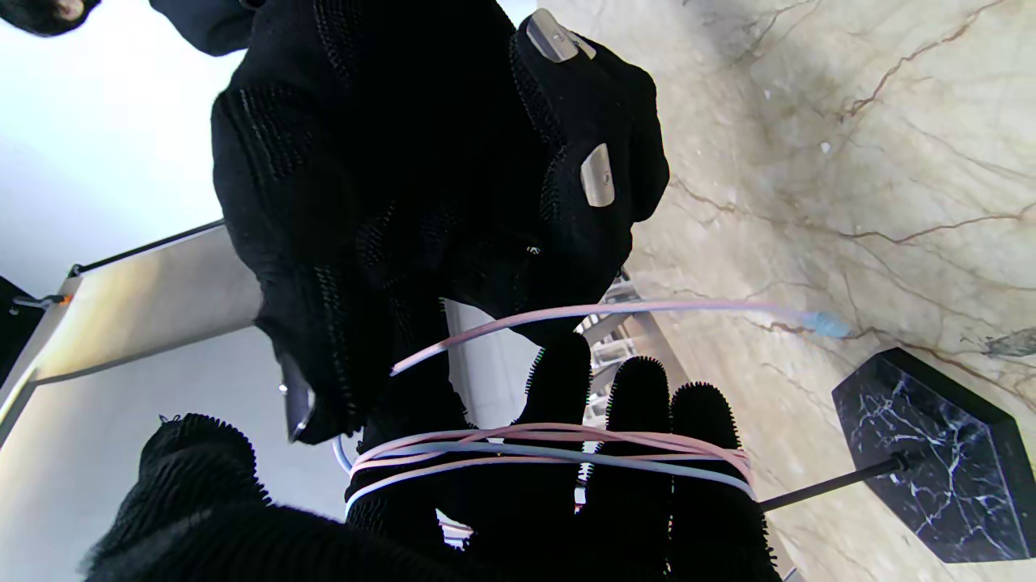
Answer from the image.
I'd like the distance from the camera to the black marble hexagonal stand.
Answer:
~174 millimetres
